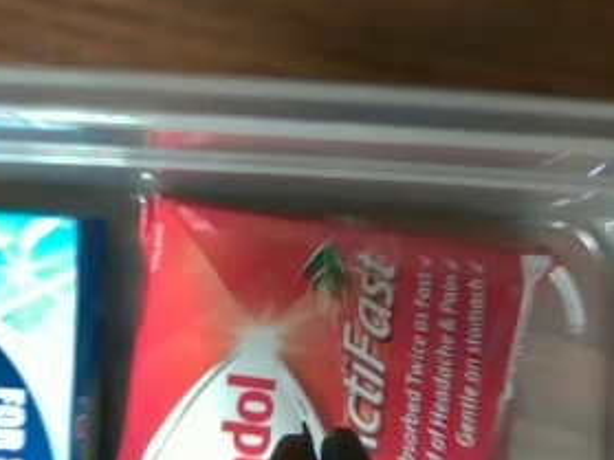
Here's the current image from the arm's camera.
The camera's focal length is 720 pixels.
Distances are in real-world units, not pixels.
The direct distance between point (190, 403) and point (562, 320) works out to 9.2 cm.
From where the picture was taken, point (150, 119) is about 16.8 cm away.
The scene depth at point (562, 320) is 17.4 cm.
In the real scene, point (38, 384) and point (443, 199) are separated by 9.9 cm, point to point.
Checking point (379, 392) against point (443, 199), the one with less depth is point (379, 392).
Point (38, 384) sits 14.4 cm from the camera.
